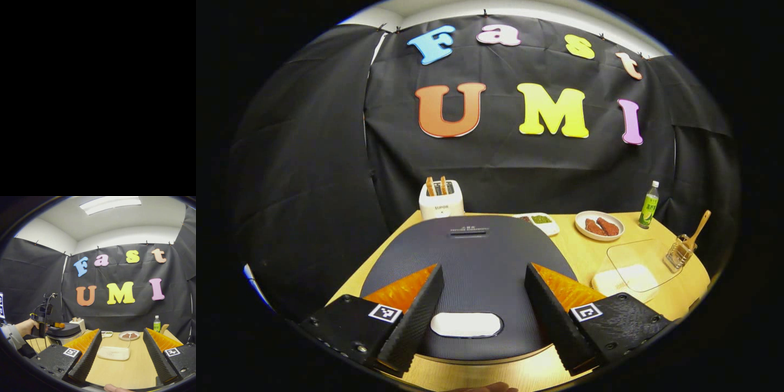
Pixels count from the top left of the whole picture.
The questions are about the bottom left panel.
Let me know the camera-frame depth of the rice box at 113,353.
41.7 cm
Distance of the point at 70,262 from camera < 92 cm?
no
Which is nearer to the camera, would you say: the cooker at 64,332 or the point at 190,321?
the cooker at 64,332
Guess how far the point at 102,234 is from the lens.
181.4 cm
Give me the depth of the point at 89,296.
119.6 cm
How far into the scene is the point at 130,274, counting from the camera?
108.9 cm
